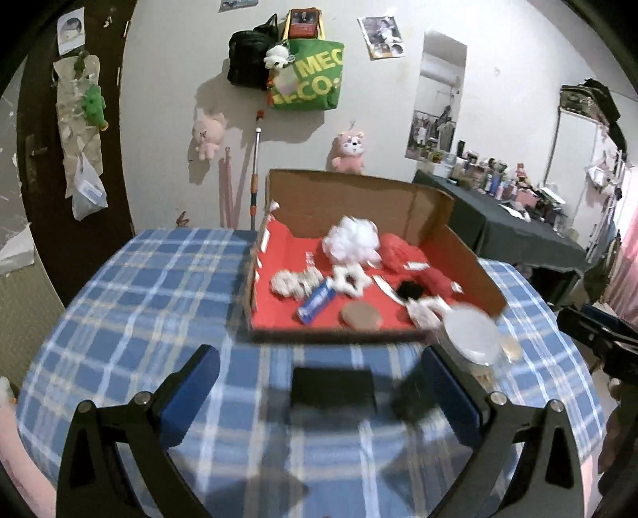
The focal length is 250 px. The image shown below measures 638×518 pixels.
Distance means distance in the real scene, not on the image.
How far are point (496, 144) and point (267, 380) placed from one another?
1.800 meters

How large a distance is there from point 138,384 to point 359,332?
261 mm

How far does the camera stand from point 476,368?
143 millimetres

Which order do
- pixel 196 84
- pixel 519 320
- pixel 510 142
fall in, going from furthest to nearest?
1. pixel 510 142
2. pixel 196 84
3. pixel 519 320

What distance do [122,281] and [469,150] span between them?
5.674 ft

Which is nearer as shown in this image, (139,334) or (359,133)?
(139,334)

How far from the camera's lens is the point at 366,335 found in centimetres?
27.2

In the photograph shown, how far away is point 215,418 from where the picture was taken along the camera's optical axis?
7.64 inches

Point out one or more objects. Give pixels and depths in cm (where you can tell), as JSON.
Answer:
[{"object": "green bag", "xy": [307, 76], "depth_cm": 78.3}, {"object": "red pouf", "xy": [399, 253], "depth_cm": 40.3}, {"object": "cardboard box", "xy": [351, 199], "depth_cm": 44.1}, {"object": "cream scrunchie", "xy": [295, 281], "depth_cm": 32.3}, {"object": "black pom", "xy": [411, 291], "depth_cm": 35.0}, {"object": "white mesh pouf", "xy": [351, 239]}]

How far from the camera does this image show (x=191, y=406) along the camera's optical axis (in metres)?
0.075

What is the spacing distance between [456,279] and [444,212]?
5.69 inches

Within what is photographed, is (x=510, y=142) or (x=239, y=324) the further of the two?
(x=510, y=142)

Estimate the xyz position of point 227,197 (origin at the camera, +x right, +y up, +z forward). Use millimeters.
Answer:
(-526, 453, 1278)

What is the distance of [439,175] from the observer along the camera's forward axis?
3.901ft

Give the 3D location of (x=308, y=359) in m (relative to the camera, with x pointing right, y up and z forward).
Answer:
(-0.013, -0.093, 0.264)

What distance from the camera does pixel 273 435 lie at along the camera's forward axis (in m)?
0.192

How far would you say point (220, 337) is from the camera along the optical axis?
10.79 inches

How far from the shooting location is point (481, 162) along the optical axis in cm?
120.4
